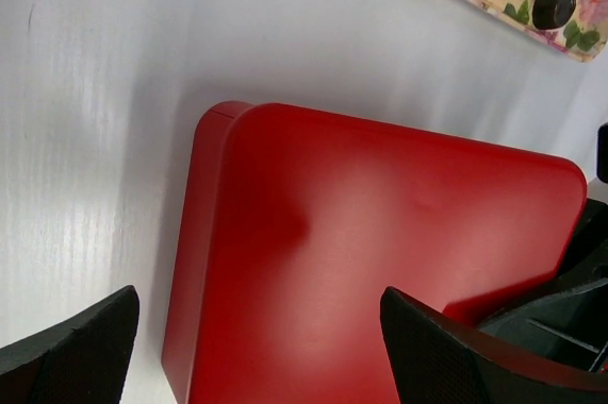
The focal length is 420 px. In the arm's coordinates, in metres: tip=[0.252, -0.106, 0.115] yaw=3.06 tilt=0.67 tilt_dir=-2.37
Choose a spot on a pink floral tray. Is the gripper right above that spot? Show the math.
Pink floral tray: pixel (569, 20)
Where the gripper would land: (220, 262)
Gap right in the image ≈ 0.313 m
Gap up in the image ≈ 0.117 m
Image right, in the arm's axes = (cos(yaw), sin(yaw)) = (cos(3.06), sin(3.06)) = (-0.997, 0.082)
Image up, in the arm's axes = (-sin(yaw), cos(yaw)) = (-0.082, -0.997)
Move = gap right × image right + gap up × image up = 0.313 × (-0.997, 0.082) + 0.117 × (-0.082, -0.997) = (-0.322, -0.091) m
Target = tip + move = (0.252, -0.106) + (-0.322, -0.091) = (-0.070, -0.197) m
Length of the move = √((-0.322)² + (-0.091)²) = 0.335 m
Lined up (within 0.02 m)? 0.335 ≥ 0.02, so no
